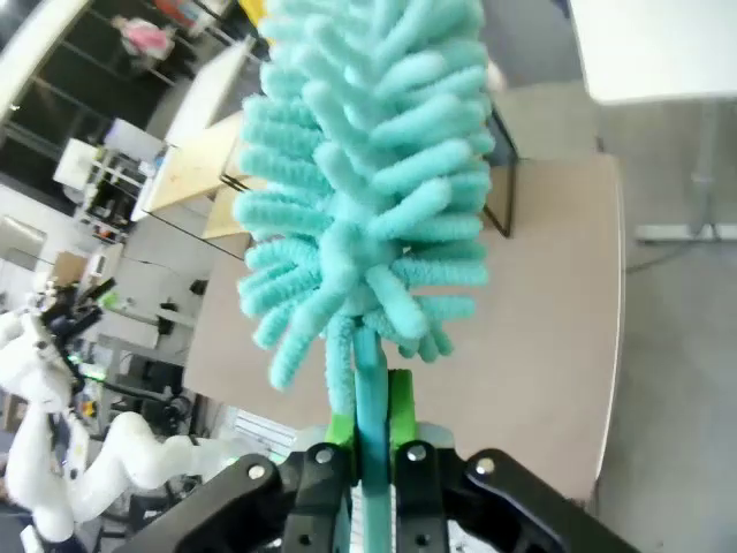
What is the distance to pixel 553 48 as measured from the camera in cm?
179.9

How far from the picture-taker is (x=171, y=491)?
7.255ft

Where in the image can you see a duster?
(369, 173)

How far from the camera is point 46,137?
14.940 feet

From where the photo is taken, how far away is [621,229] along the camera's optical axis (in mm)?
607

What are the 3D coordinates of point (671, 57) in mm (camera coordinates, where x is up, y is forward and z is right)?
(485, 615, 644)

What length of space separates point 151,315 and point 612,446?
3469 mm

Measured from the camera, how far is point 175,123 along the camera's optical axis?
7.684 ft

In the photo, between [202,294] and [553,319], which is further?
[202,294]

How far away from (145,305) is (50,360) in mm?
3394

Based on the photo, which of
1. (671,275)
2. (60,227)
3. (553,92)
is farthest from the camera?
(60,227)

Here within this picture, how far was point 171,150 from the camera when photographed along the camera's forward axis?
103.9 centimetres

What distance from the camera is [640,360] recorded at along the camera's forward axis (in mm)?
1197

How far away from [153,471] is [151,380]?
6.106ft

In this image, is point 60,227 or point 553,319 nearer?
point 553,319

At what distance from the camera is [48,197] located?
485.1 centimetres

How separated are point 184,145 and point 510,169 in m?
0.80

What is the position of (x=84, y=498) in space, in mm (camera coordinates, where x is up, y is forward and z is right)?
(-553, 796, -738)
